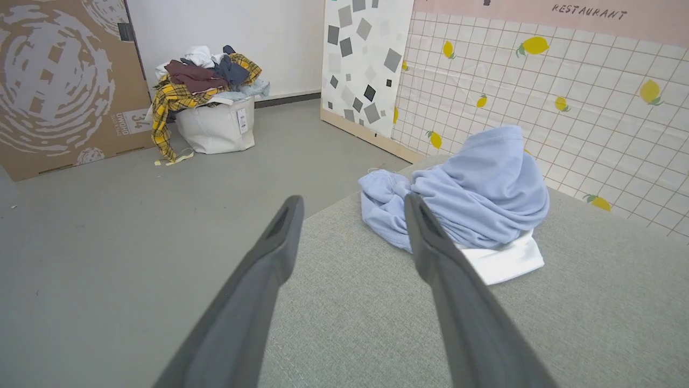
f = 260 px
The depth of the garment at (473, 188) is 319 mm.
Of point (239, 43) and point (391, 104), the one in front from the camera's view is point (391, 104).
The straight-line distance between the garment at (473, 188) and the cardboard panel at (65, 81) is 1435 mm.
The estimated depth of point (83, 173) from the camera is 1111 mm.
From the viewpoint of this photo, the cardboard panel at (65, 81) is 952 mm away.
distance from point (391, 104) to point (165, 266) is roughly 1089 mm
